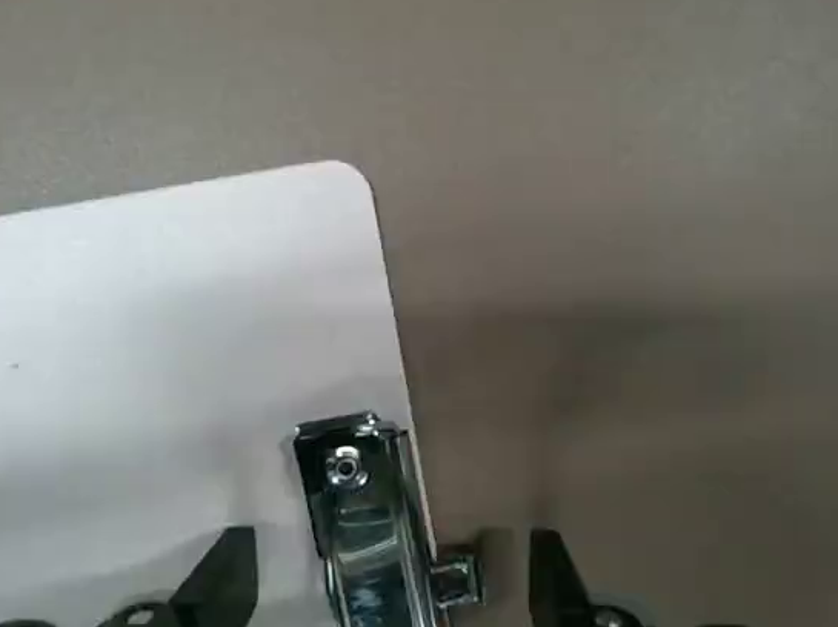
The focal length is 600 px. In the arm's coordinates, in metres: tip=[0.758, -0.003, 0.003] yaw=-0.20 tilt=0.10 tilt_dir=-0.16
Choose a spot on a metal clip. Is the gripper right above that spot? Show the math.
Metal clip: at (379, 561)
Where the gripper would land: (395, 549)
Offset right in the image ≈ -0.004 m
Offset up in the image ≈ 0.001 m
Image right, in the arm's axes = (cos(yaw), sin(yaw)) = (cos(-0.20), sin(-0.20)) = (0.980, -0.199)
Image up, in the arm's axes = (-sin(yaw), cos(yaw)) = (0.199, 0.980)
Move = offset right * image right + offset up * image up = -0.004 * (0.980, -0.199) + 0.001 * (0.199, 0.980) = (-0.004, 0.002) m
Goal = tip + move = (0.758, -0.003) + (-0.004, 0.002) = (0.754, -0.001) m
Length of the move = sqrt((-0.004)^2 + 0.002^2) = 0.004 m
Lined up (within 0.02 m)? 0.004 < 0.02, so yes
